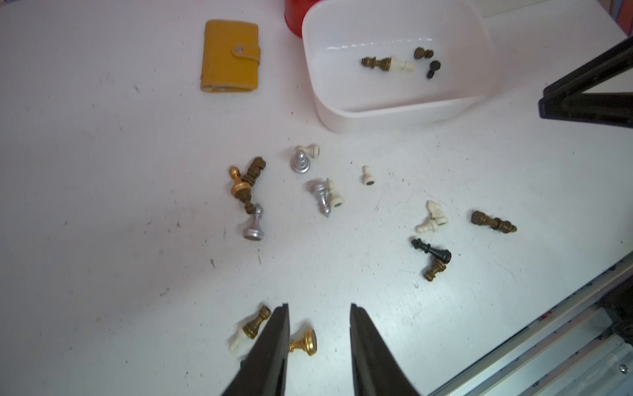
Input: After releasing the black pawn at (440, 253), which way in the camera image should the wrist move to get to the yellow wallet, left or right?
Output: left
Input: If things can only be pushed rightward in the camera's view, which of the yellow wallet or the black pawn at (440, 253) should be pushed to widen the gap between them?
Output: the black pawn
